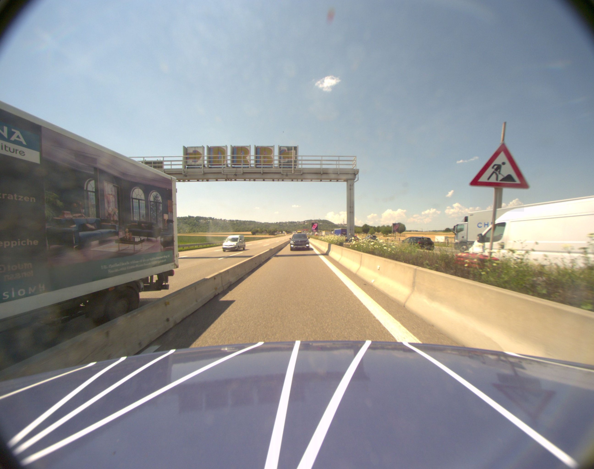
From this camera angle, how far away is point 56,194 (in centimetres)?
264

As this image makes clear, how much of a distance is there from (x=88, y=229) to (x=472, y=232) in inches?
890

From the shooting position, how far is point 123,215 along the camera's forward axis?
144 inches

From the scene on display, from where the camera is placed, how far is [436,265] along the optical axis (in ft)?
18.4

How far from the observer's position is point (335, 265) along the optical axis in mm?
11052

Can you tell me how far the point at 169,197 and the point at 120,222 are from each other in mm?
1558

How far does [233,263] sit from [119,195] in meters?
9.77

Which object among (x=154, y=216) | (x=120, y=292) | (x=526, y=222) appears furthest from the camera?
(x=526, y=222)

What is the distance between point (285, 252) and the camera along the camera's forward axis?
20.0m

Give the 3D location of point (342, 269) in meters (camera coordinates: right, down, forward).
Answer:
(2.04, 1.54, 9.72)

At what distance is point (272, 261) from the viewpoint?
1333 centimetres

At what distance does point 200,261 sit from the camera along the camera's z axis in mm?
14602

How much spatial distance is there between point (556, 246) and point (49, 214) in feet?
35.0

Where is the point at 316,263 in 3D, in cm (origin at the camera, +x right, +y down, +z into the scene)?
(109, 154, 1230)

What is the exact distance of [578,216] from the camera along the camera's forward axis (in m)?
5.37

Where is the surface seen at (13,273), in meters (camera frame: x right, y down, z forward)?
(-3.03, 0.39, 2.21)

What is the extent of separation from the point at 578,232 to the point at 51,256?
10.6m

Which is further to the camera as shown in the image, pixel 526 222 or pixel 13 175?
pixel 526 222

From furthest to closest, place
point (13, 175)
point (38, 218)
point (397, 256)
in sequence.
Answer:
1. point (397, 256)
2. point (38, 218)
3. point (13, 175)

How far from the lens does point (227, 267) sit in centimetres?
1143

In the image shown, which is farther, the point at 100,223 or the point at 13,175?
the point at 100,223

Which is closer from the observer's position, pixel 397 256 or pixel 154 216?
pixel 154 216

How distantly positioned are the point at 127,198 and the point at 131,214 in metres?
0.28
